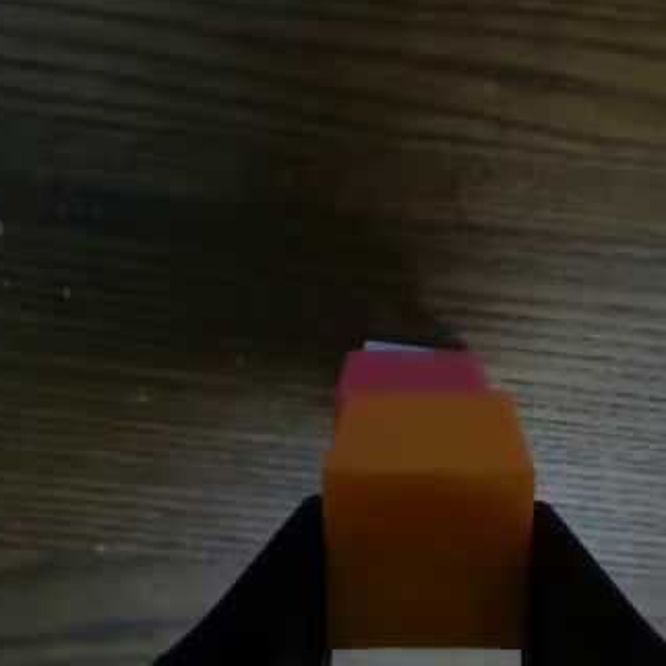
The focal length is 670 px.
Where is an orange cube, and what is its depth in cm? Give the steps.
Position in the image: (427, 470)
Opposite edges: (325, 520), (530, 520)
Apparent size = 530 - 325 = 205 px
Real size ≈ 2.6 cm
Distance = focal length × real size / apparent size = 670 × 2.6 / 205 = 8.5 cm
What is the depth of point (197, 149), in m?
0.15
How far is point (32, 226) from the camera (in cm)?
15.1
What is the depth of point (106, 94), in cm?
14.6
